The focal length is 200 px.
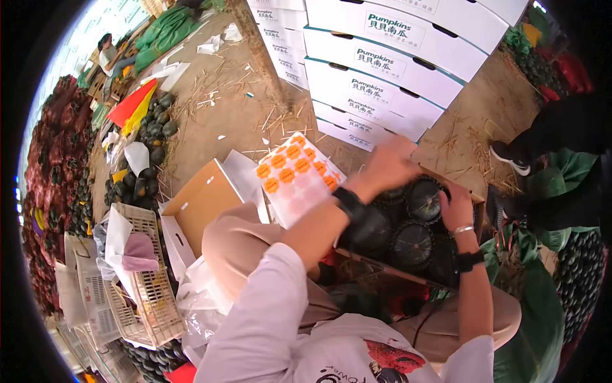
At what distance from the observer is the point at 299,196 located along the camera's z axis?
69.2cm

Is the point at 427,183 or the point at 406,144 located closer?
the point at 406,144

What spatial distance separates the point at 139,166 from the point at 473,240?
1.27 metres

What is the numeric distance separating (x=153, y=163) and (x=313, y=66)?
973 mm

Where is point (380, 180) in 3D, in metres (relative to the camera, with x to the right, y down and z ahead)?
(0.115, -0.035, 0.337)

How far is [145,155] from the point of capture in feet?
2.31

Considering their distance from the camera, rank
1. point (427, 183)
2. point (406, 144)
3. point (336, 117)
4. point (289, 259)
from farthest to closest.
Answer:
point (336, 117) > point (427, 183) > point (406, 144) > point (289, 259)

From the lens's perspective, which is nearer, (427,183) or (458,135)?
(427,183)

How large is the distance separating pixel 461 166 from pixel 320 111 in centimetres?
64.5

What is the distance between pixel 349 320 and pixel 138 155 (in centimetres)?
122.4

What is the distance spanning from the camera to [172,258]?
24.93 inches

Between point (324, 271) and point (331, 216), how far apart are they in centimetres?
31.9

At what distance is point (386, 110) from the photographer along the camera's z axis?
1.466 ft

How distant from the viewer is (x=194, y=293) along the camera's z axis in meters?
0.62

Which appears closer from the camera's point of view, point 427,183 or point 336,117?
point 427,183

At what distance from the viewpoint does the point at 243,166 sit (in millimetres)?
742

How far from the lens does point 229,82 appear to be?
2.811 feet

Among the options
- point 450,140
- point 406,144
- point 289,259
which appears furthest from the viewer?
point 450,140

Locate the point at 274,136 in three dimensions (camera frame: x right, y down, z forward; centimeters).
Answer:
(-16.8, -25.9, 76.1)

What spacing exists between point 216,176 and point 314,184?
1.457ft

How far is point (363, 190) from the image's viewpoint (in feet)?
1.09

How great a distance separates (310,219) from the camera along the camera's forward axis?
0.33 meters

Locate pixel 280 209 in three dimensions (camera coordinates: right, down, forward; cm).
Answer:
(-12.9, 3.8, 69.9)
